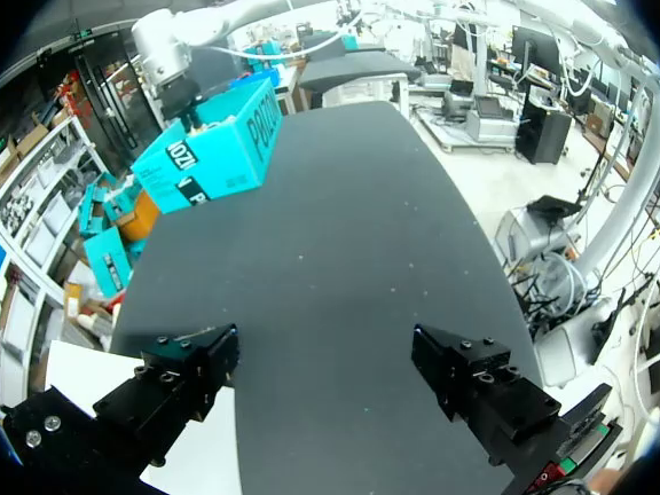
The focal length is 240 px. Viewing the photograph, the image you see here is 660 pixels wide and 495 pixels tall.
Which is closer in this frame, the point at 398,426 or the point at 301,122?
the point at 398,426

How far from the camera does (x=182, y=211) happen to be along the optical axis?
493 millimetres

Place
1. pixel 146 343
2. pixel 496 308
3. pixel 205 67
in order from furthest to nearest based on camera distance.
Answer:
1. pixel 205 67
2. pixel 146 343
3. pixel 496 308

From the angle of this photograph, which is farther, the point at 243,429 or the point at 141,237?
the point at 141,237

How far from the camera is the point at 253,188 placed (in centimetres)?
48.5

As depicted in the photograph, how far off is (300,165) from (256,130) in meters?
0.129

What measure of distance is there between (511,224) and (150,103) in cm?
412.2

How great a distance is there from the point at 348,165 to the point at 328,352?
361mm

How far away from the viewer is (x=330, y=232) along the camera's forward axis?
37.2 cm

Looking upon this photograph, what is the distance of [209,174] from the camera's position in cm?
43.5

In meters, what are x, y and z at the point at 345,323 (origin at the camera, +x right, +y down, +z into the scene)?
(0.019, 0.091, 0.279)

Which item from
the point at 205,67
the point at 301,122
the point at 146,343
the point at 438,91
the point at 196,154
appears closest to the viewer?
the point at 146,343

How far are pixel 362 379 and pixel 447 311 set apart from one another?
5.07 inches

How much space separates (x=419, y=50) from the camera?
274.8 cm

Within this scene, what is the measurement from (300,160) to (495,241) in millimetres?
1020

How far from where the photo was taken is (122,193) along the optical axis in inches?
40.84

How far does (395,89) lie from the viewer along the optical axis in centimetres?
118.9

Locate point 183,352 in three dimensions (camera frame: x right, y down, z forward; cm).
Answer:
(-5.0, 3.7, 6.7)

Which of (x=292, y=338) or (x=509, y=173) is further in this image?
(x=509, y=173)

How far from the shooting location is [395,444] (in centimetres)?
18.1

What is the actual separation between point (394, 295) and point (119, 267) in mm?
1613

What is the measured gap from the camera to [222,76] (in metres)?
1.209

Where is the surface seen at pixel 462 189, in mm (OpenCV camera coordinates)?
(862, -372, 1378)
